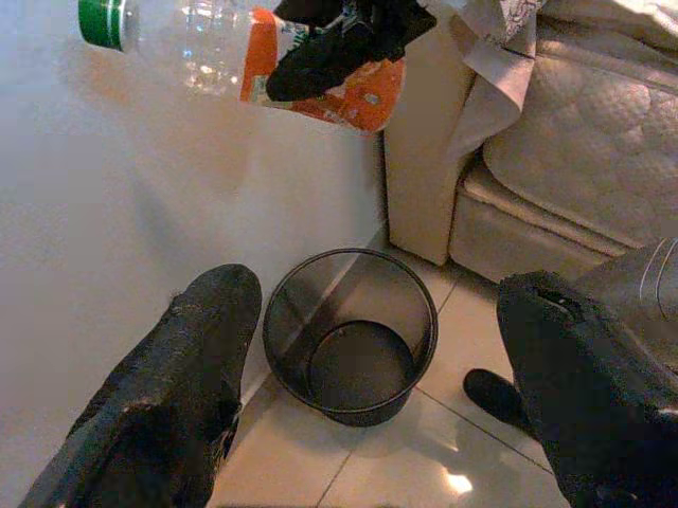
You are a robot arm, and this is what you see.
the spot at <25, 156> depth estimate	306 mm
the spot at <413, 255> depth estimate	953 mm
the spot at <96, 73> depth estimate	317 mm
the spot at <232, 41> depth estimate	236 mm
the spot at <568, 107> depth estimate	509 mm
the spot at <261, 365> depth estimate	757 mm
